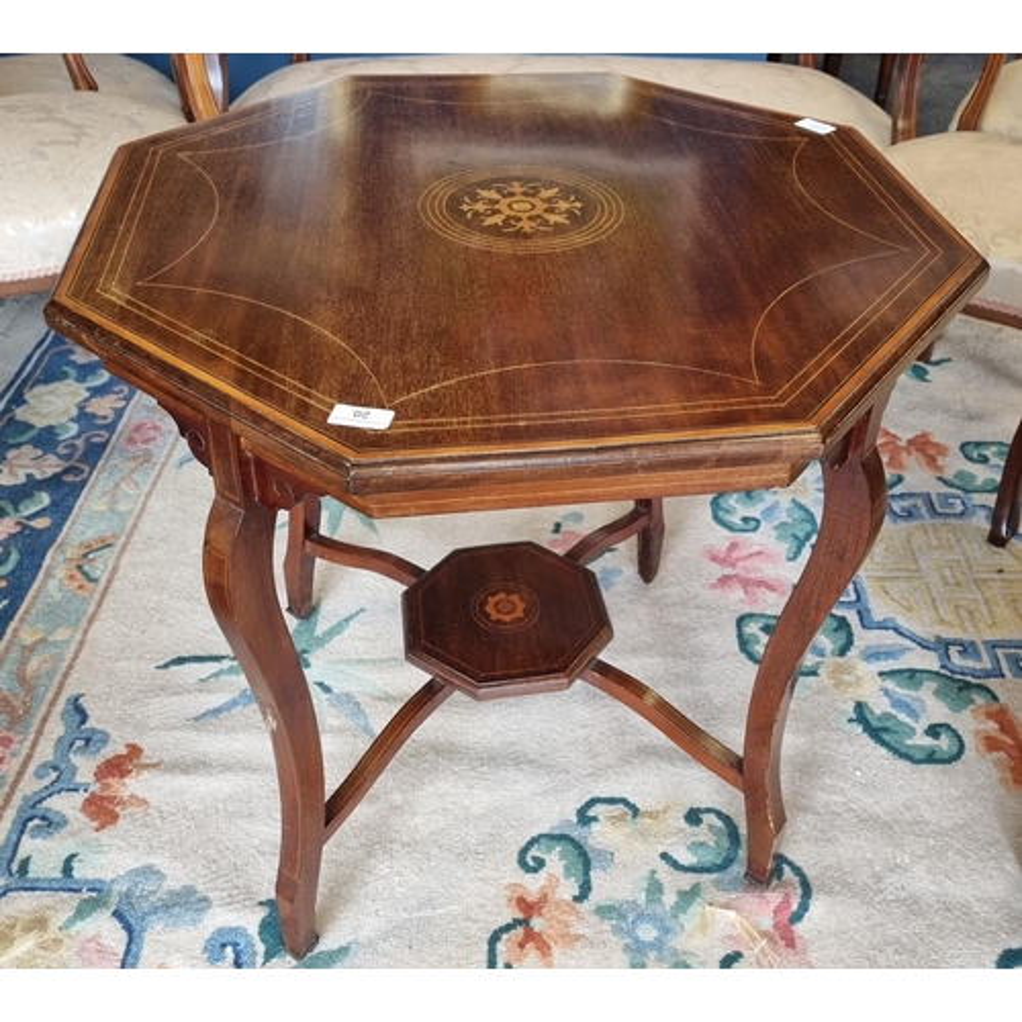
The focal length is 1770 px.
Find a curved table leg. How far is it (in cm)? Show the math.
Position in the image: (800, 630)
Opposite edges: (747, 871), (877, 417)
Span in pixels = √((877 - 747)² + (871 - 417)²) = 472 px
True span ≈ 43.0 cm
Depth = focal length · true span / span in pixels = 1770 · 43.0 / 472 = 161.2 cm
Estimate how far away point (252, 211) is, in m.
1.645
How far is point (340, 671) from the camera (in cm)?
204.1
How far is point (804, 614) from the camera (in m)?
1.617
